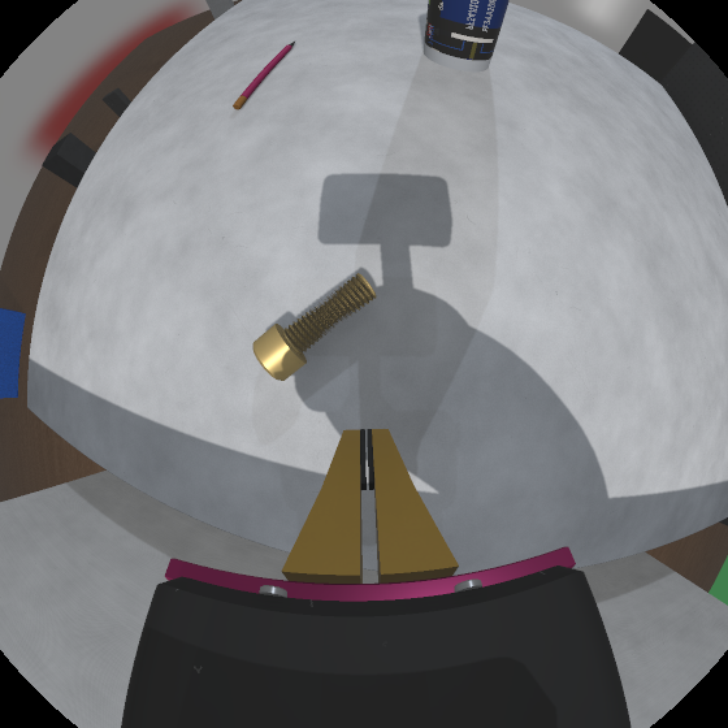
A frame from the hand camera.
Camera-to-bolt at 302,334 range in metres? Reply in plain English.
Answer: It's roughly 0.133 m from the lens.
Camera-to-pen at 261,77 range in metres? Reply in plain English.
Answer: It's roughly 0.159 m from the lens.
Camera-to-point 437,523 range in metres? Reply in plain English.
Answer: It's roughly 0.142 m from the lens.
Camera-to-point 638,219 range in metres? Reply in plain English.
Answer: It's roughly 0.142 m from the lens.
